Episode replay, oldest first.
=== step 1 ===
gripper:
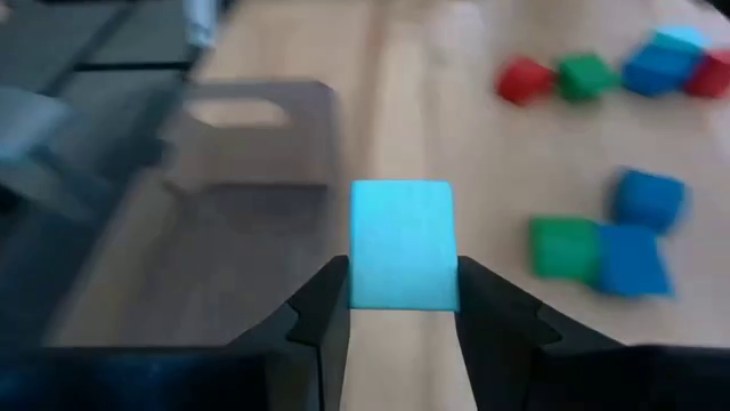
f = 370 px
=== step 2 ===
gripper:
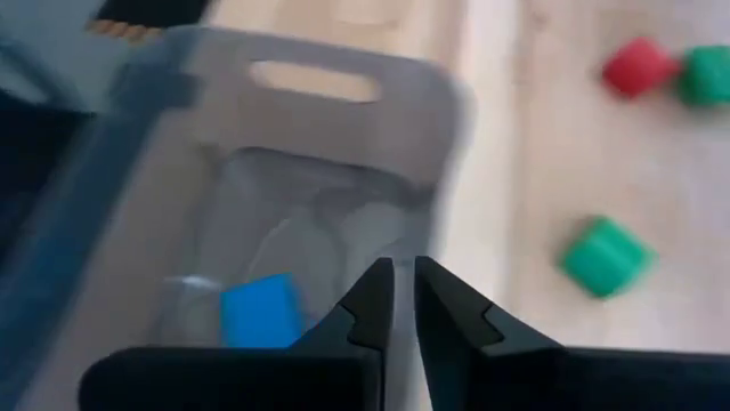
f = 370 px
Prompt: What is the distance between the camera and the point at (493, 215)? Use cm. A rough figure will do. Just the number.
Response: 21

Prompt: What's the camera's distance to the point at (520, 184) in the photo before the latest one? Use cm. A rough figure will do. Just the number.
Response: 24

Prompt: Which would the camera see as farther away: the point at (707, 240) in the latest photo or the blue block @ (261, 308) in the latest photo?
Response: point at (707, 240) in the latest photo

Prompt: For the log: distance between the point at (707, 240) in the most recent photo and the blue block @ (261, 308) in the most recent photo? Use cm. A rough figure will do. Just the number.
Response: 24

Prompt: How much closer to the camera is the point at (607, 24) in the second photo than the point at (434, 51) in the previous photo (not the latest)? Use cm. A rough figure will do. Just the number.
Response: 7

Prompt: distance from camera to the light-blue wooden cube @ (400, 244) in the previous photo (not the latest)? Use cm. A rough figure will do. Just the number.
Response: 10

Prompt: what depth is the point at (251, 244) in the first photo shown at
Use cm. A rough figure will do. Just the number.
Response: 24

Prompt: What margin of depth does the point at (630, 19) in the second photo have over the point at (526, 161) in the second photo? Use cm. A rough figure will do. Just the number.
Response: 4

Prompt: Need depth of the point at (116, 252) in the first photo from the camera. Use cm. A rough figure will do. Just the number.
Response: 25

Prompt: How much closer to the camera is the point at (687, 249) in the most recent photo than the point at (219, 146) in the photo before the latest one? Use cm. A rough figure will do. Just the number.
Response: 9

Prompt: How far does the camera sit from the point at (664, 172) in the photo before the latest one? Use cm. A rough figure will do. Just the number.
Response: 24

